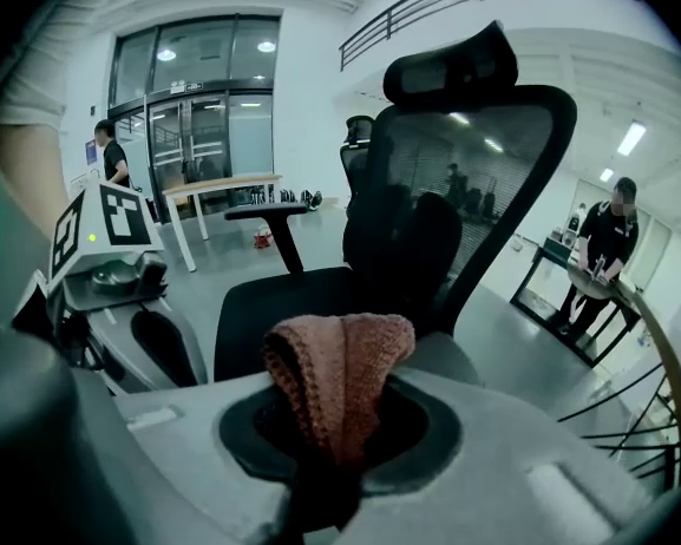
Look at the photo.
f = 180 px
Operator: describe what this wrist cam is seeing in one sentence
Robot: A gripper in the foreground with a reddish-brown cloth at its opening, facing a black office chair in a bright room with tables, glass doors and two people in the background.
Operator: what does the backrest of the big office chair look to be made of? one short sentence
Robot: It looks like see-through mesh in a plastic frame.
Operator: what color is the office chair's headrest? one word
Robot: Black
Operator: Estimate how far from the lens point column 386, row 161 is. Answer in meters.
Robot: 0.43m
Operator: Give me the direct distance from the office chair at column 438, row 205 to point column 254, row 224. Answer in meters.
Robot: 2.80m
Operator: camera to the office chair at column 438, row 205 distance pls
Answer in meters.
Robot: 0.30m
